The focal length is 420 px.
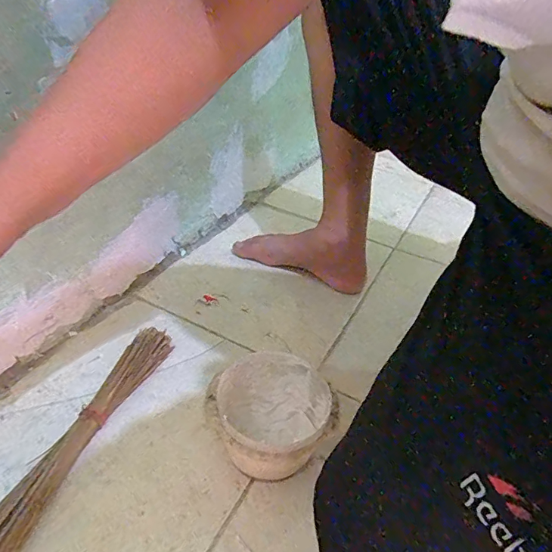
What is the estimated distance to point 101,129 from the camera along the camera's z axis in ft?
1.066

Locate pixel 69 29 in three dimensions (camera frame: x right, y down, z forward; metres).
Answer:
(-0.218, -0.261, 0.447)

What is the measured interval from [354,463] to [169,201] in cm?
52.7

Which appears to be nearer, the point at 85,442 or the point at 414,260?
the point at 85,442

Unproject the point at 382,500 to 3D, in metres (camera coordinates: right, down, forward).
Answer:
(0.072, 0.152, 0.286)

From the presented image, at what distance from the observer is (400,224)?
100.1 cm

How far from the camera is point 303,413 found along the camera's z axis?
0.485m

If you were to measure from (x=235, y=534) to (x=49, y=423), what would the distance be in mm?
249

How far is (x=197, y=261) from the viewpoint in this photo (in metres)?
0.752

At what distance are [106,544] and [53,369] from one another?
0.236 meters

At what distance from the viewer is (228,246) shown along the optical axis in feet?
2.625

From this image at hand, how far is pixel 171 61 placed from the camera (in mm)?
323

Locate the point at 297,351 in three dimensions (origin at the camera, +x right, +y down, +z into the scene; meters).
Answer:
(0.031, 0.109, 0.615)

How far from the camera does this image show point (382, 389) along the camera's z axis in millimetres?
342

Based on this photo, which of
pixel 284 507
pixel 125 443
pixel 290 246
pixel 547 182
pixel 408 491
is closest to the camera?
pixel 408 491

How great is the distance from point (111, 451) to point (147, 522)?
88mm

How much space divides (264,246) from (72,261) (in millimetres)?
320

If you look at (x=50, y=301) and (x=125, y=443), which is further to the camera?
(x=50, y=301)

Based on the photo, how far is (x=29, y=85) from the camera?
43.7 centimetres

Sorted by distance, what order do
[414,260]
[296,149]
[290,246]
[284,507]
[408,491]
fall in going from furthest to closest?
[296,149] > [414,260] > [290,246] > [284,507] > [408,491]

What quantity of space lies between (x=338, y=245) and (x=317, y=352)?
183mm

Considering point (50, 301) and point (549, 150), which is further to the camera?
point (50, 301)

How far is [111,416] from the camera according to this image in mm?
490
